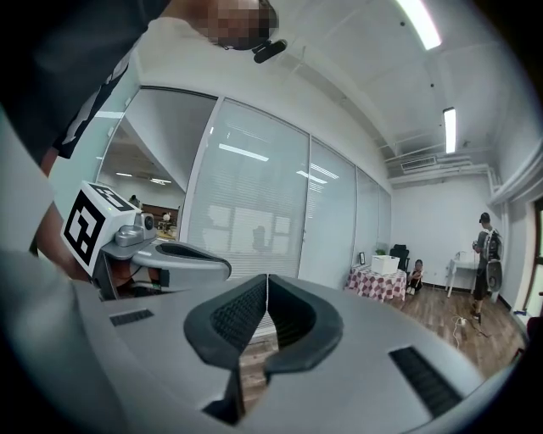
> how far away is the surface at [313, 168] from the camera in this shot
Use cm.
I'd estimate 144 centimeters.
> Estimate depth: the surface at [246, 263]. Use cm.
It's 107 centimeters away.
> Does the surface at [377, 200] appear deeper in the image than the surface at [304, 188]? Reply YES or NO.
YES
> How far away does the surface at [379, 214] sit from the point where this was shot in cm?
The camera is 233 centimeters from the surface at [379, 214].
